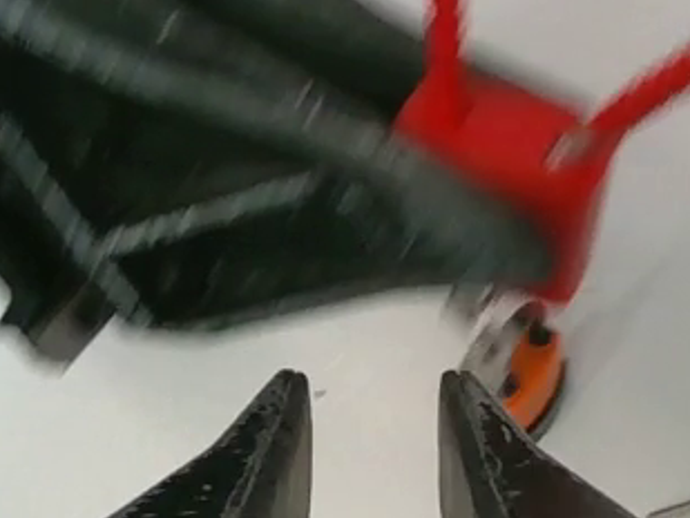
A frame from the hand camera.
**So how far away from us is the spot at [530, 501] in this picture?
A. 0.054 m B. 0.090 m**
B

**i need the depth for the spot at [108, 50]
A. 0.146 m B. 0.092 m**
A

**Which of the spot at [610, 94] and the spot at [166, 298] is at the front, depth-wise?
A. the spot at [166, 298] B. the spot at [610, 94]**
A

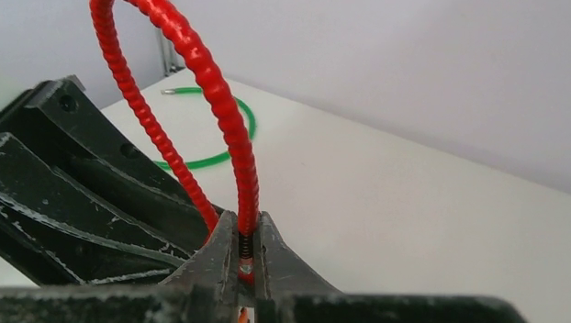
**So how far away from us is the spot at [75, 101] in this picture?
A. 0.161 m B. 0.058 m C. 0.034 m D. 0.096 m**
A

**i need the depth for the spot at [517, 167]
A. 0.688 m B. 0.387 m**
A

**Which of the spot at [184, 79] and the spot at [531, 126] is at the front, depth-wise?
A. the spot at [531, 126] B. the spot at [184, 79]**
A

